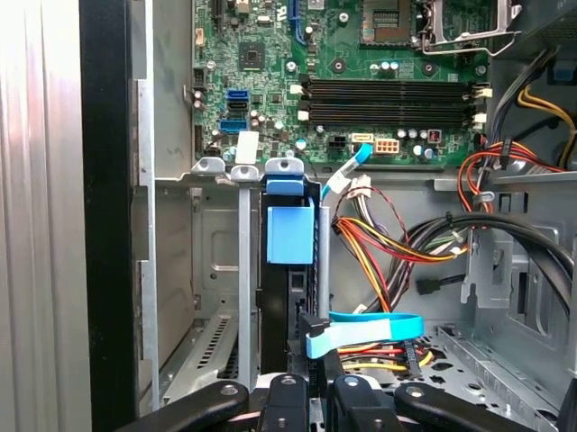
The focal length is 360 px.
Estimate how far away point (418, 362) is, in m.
0.257
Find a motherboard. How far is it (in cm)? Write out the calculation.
Pixel: (329, 76)
Edge pixels: (193, 83), (482, 83)
Size in the image = 482 - 193 = 289 px
Physical size ≈ 23.6 cm
Distance = focal length · physical size / size in the image = 360 · 23.6 / 289 = 29.4 cm
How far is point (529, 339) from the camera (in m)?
0.246
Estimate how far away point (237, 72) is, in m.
0.296
